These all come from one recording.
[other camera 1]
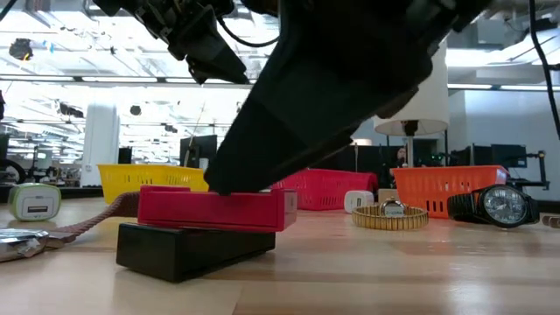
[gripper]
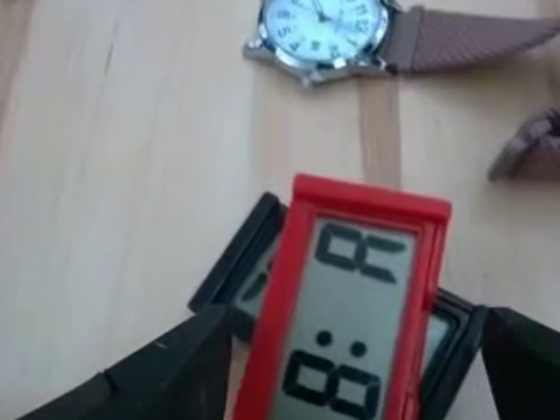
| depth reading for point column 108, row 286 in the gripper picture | 15.1cm. |
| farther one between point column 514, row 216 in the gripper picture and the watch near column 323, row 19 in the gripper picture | The watch near column 323, row 19 in the gripper picture. |
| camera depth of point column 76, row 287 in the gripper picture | 15.1cm. |
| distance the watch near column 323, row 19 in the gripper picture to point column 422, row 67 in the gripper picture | 3.4cm. |
